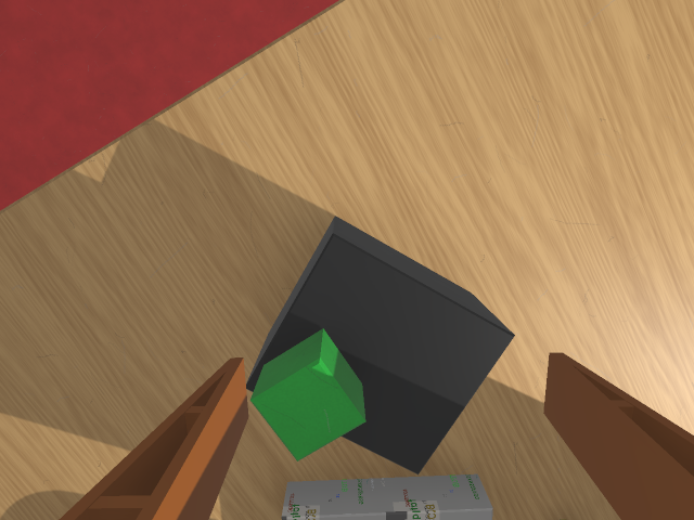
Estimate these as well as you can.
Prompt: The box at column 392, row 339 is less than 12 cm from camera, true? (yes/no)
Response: no

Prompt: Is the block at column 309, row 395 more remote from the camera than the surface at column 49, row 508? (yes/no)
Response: no

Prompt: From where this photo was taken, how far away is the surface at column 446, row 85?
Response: roughly 20.6 cm

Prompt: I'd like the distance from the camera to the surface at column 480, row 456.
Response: roughly 25.0 cm

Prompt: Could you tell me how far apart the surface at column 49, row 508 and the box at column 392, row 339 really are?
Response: roughly 24.3 cm

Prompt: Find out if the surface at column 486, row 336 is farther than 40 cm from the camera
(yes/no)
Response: no

